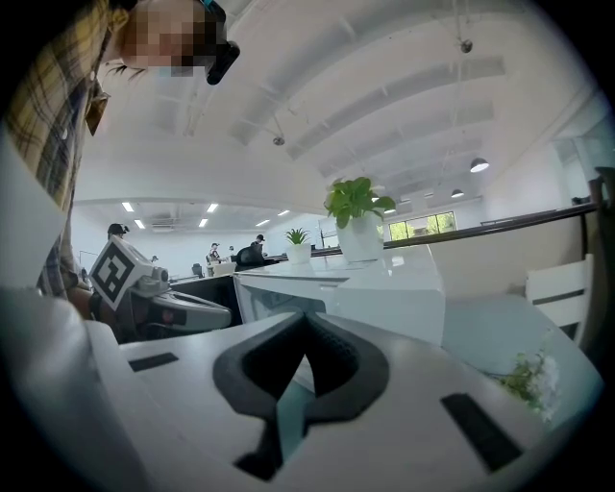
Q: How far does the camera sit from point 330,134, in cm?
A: 280.4
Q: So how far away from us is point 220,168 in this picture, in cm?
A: 238.1
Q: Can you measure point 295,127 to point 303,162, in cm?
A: 130.6
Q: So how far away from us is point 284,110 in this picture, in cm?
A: 205.0
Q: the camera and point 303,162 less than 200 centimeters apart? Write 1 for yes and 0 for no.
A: 0
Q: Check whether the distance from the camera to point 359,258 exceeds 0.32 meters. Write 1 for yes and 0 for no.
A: 0
